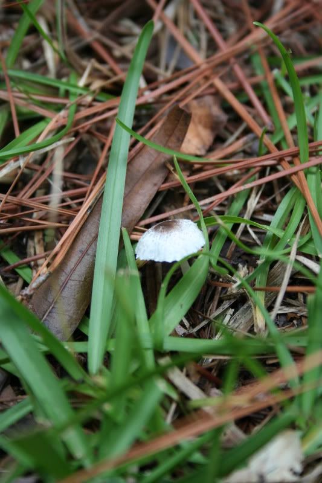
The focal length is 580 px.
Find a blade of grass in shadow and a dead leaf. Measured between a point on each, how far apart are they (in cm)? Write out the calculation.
Blade of grass in shadow: at (112, 210), depth ≈ 18.8 cm
Dead leaf: at (81, 253), depth ≈ 18.8 cm
Gap in the image plane ≈ 1.7 cm
Depth gap = 18.8 − 18.8 = 0.0 cm
Distance = √(gap in the image plane² + depth gap²) = √(1.7² + 0.0²) = 1.7 cm
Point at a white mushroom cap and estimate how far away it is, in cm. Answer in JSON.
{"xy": [170, 241], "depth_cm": 17.3}
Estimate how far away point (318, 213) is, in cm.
18.8
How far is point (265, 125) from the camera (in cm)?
22.9
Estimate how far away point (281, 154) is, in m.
0.204
